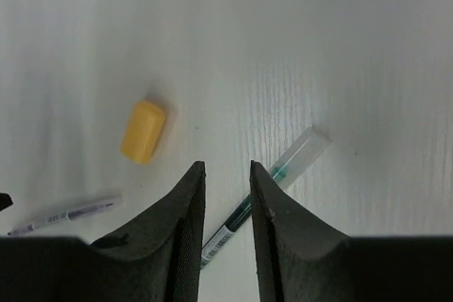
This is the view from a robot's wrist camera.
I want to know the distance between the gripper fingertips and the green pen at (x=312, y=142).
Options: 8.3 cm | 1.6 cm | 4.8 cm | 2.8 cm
8.3 cm
